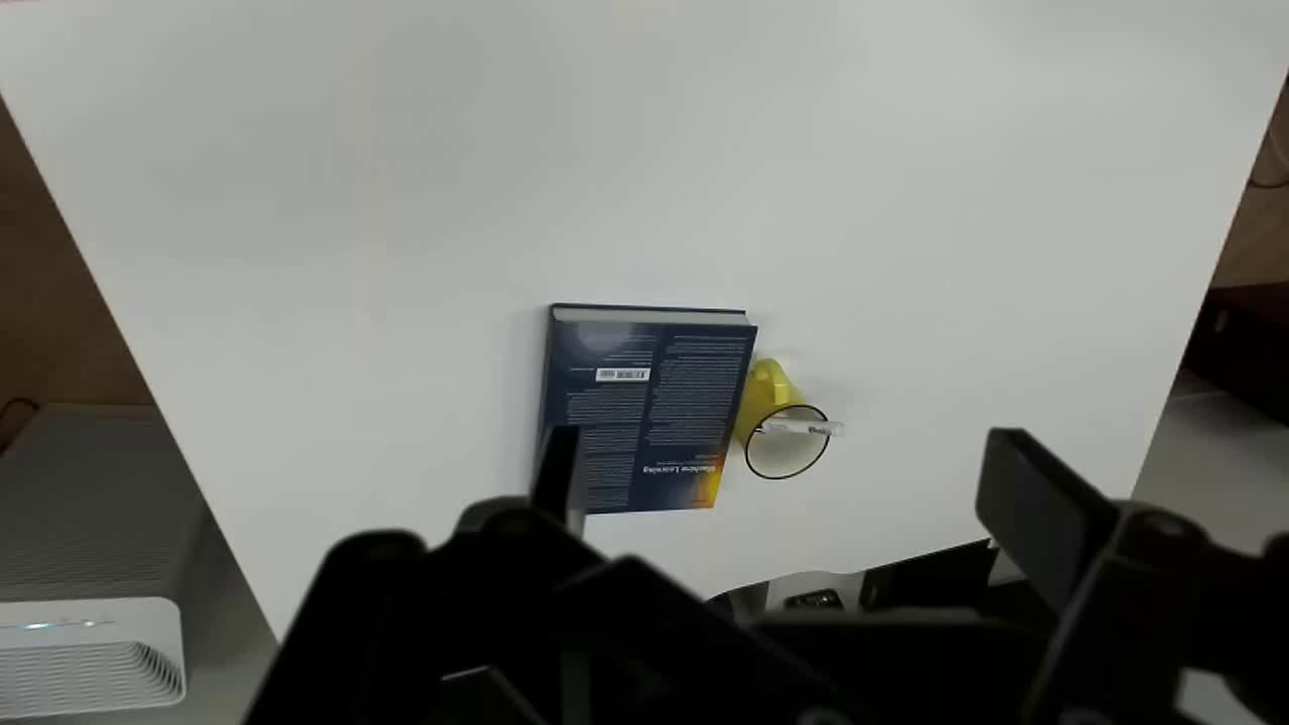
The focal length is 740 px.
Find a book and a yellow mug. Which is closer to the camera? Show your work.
Book: pixel (647, 364), depth ≈ 73.9 cm
Yellow mug: pixel (780, 451), depth ≈ 83.3 cm
Compare the depths: 73.9 < 83.3
Closer: book
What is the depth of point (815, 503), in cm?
96.7
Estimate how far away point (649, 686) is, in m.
0.081
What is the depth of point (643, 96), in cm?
64.1
